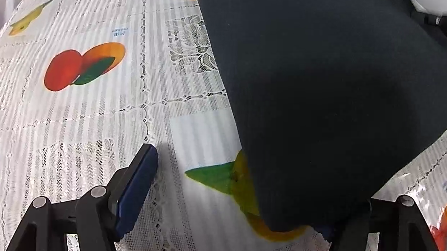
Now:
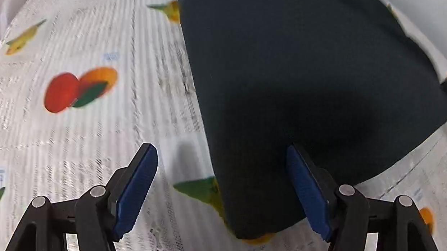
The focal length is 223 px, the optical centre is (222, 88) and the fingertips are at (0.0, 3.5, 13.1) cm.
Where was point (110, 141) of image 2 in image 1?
[113, 121]
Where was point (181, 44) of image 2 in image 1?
[196, 19]
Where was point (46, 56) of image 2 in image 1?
[50, 35]
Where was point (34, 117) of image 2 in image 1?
[33, 96]
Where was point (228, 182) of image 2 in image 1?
[255, 168]
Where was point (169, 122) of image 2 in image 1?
[181, 99]
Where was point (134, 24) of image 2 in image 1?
[144, 1]
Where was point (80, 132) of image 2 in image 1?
[81, 111]
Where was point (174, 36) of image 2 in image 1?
[188, 11]
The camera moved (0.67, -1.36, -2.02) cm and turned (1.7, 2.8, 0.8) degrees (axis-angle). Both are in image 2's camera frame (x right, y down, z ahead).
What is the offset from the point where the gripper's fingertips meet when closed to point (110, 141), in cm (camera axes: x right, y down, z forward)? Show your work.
In image 1: (113, 121)
Lens distortion: too large to triangulate
Depth by eye: about 15.0 cm
Right of the camera: about -8.5 cm
Down from the camera: about 4.1 cm
Offset = (right, down, depth) - fingertips = (-8.5, 4.1, 15.0) - (0.0, 3.5, 13.1) = (-8.5, 0.6, 1.9) cm
Would closing now pinch that exact spot? no
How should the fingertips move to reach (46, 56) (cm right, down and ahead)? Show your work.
In image 1: (50, 35)
Lens distortion: too large to triangulate
Depth by eye: about 21.1 cm
Right of the camera: about -22.0 cm
Down from the camera: about -4.0 cm
Offset = (right, down, depth) - fingertips = (-22.0, -4.0, 21.1) - (0.0, 3.5, 13.1) = (-22.0, -7.5, 8.0) cm
Would closing now pinch that exact spot? no
